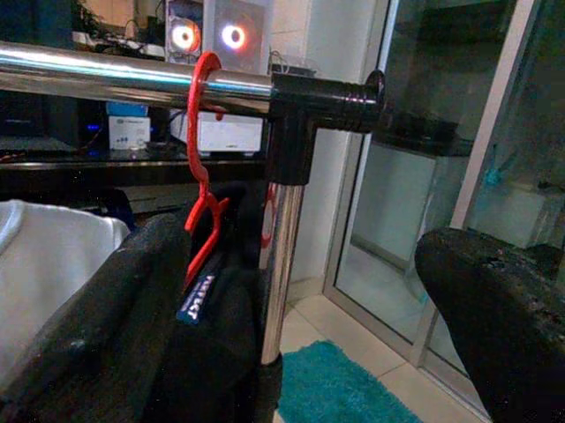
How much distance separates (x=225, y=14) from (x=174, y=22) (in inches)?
12.24

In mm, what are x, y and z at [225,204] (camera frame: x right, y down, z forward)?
(-39, -2, 234)

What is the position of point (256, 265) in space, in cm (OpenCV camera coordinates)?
(-1.8, 3.6, 22.4)

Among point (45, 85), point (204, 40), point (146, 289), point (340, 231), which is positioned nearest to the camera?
point (146, 289)

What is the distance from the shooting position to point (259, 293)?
0.217m

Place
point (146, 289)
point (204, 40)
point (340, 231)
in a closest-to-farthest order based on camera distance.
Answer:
point (146, 289)
point (204, 40)
point (340, 231)

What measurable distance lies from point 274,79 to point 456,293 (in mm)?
137

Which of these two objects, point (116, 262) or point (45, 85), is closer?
point (116, 262)

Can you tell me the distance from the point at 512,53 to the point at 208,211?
102.0 centimetres

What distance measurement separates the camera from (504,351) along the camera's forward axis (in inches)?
2.74

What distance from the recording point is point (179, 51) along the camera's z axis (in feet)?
3.731

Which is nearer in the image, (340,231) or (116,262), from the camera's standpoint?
(116,262)

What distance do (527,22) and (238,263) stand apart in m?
1.042

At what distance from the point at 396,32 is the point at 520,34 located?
413mm

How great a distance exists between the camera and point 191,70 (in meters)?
0.172

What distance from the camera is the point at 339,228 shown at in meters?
1.435

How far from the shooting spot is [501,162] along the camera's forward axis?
98.1cm

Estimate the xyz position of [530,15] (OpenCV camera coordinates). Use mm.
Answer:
(604, -479, 880)

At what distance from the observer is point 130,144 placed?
937 mm

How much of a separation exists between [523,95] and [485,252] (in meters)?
1.072

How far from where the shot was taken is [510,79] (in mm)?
927

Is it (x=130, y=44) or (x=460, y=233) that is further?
(x=130, y=44)

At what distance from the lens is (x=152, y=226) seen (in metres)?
0.086
